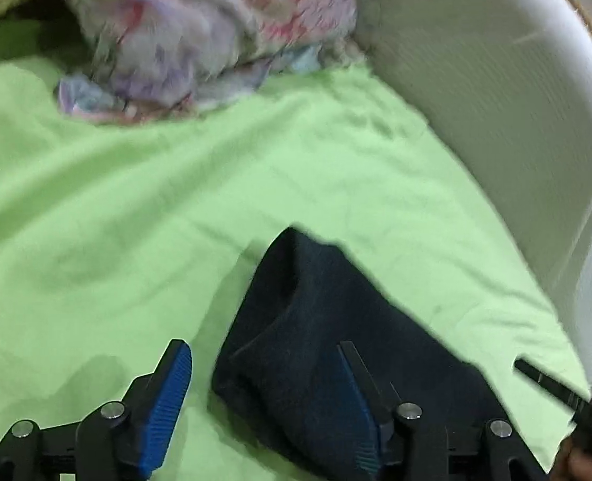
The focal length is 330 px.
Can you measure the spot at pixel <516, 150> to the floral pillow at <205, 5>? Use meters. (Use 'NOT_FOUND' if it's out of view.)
0.504
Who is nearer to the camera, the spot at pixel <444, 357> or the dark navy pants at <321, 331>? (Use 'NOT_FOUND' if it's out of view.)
dark navy pants at <321, 331>
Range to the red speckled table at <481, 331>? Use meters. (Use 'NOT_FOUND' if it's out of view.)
NOT_FOUND
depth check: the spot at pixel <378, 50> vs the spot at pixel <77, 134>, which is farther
spot at pixel <378, 50>
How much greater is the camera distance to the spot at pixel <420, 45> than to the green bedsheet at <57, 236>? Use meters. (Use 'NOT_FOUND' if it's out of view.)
0.287
